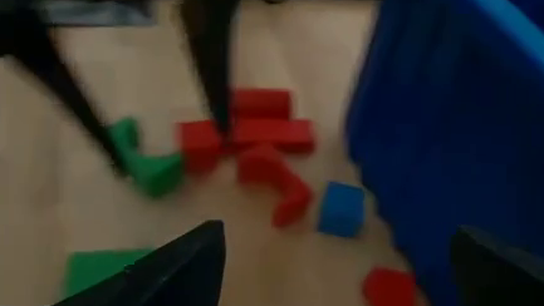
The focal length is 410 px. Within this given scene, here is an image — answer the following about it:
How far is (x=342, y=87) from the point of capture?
1.458 ft

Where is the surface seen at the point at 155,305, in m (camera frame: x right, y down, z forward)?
(-0.019, 0.025, 0.067)

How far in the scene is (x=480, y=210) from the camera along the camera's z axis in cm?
20.6

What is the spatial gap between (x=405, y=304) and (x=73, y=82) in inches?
9.17

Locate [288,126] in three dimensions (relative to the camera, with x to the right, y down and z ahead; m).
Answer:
(0.015, -0.024, 0.371)

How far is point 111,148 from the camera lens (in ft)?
0.608

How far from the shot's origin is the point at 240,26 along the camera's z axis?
486mm

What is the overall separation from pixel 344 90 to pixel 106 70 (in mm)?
240

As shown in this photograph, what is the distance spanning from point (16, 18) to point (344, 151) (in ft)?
0.939

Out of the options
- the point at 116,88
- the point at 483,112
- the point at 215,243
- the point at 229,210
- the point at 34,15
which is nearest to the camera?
the point at 215,243

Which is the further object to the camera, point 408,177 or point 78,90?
point 408,177

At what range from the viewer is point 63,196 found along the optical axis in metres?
0.311

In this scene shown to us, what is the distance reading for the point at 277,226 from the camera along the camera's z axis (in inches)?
12.54

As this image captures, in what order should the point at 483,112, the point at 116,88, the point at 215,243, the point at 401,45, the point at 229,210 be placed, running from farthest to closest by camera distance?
1. the point at 116,88
2. the point at 229,210
3. the point at 401,45
4. the point at 483,112
5. the point at 215,243

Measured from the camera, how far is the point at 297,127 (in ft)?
1.218

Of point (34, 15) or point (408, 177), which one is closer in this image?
point (34, 15)

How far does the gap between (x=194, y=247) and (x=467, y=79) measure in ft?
0.537

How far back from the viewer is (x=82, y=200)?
31.1 cm

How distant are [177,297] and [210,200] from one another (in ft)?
0.832

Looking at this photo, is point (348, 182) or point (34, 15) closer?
point (34, 15)

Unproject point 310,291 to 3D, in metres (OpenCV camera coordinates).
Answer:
(0.029, 0.101, 0.290)

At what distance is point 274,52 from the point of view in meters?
0.464

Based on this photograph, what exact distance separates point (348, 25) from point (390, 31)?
11.52 inches
